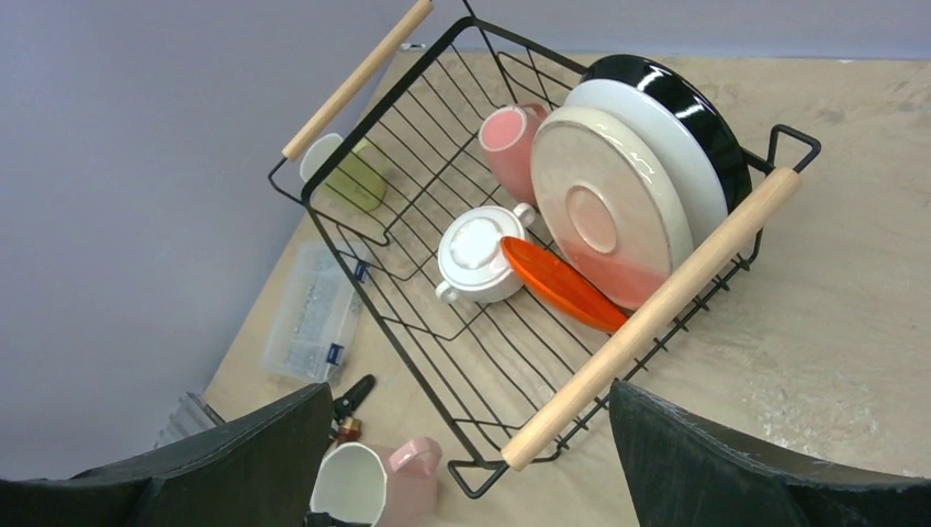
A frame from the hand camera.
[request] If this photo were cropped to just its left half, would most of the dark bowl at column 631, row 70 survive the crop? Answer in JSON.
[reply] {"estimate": "no"}
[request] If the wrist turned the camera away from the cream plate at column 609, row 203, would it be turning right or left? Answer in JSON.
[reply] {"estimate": "left"}
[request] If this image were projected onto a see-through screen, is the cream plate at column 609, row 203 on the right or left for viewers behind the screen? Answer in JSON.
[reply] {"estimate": "left"}
